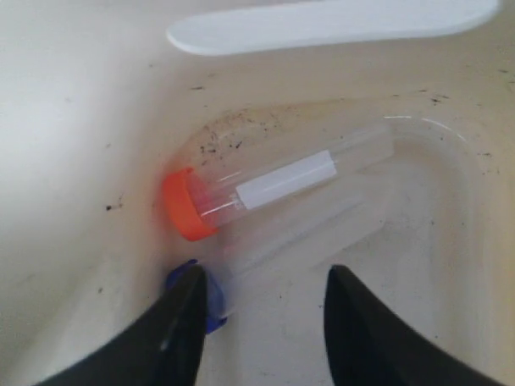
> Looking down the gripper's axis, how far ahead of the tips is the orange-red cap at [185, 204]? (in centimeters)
Roughly 6.9 cm
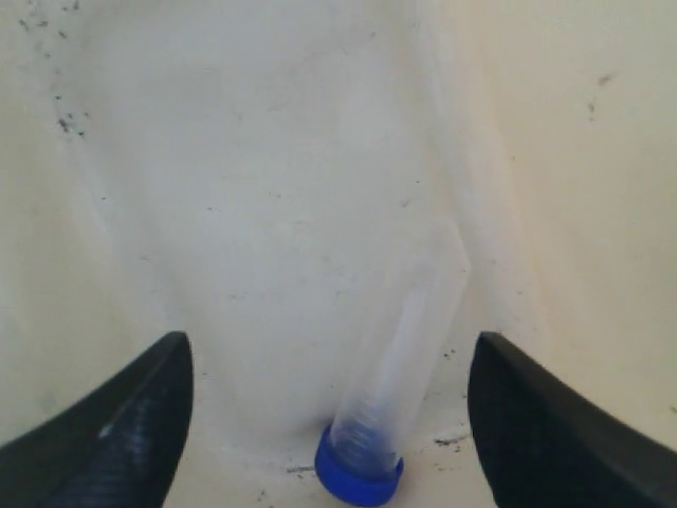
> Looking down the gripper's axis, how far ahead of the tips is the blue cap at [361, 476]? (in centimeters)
Roughly 5.1 cm
